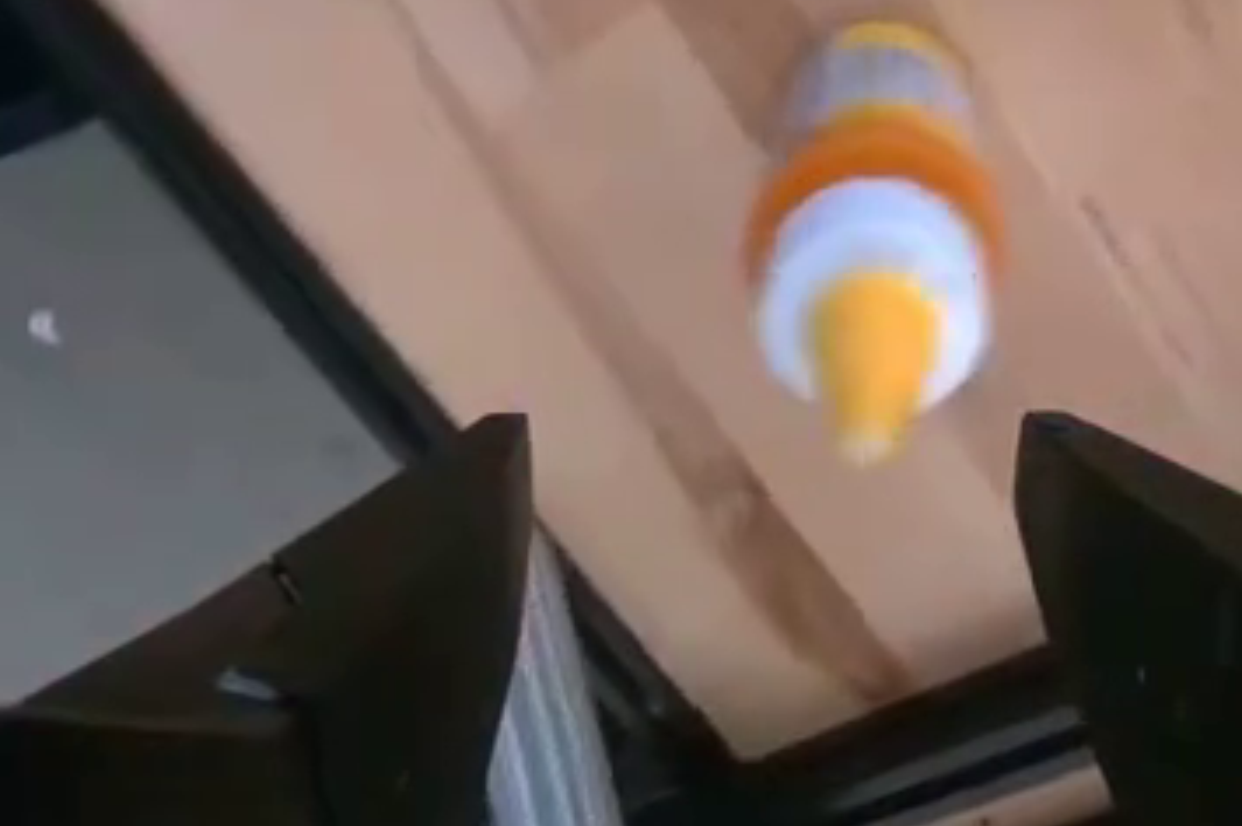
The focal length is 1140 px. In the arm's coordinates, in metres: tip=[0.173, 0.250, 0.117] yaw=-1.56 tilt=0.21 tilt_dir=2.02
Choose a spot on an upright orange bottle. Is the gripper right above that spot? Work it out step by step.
Upright orange bottle: at (865, 253)
Where the gripper would land: (819, 375)
Offset right in the picture ≈ 0.003 m
Offset up in the picture ≈ 0.010 m
Picture right, in the arm's axes = (cos(yaw), sin(yaw)) = (cos(-1.56), sin(-1.56)) = (0.011, -1.000)
Picture up, in the arm's axes = (-sin(yaw), cos(yaw)) = (1.000, 0.011)
Move = offset right × picture right + offset up × picture up = 0.003 × (0.011, -1.000) + 0.010 × (1.000, 0.011) = (0.010, -0.003) m
Target = tip + move = (0.173, 0.250) + (0.010, -0.003) = (0.183, 0.247) m
Distance to move = √(0.010² + (-0.003)²) = 0.010 m
Lined up (within 0.02 m)? 0.010 < 0.02, so yes
